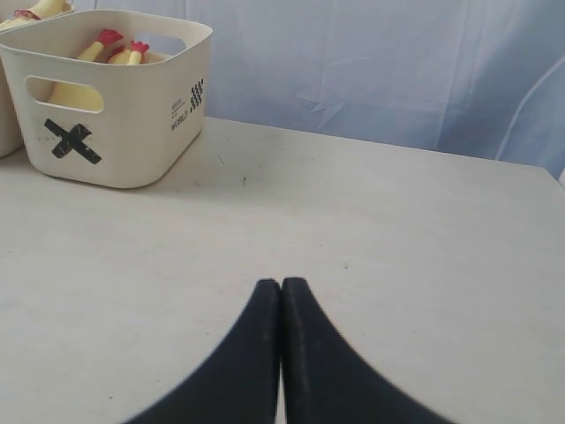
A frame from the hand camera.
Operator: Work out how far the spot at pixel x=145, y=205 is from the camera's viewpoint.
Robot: 46.1 cm
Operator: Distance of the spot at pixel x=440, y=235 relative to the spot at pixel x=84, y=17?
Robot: 51.9 cm
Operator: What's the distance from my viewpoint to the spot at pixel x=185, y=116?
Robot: 52.9 cm
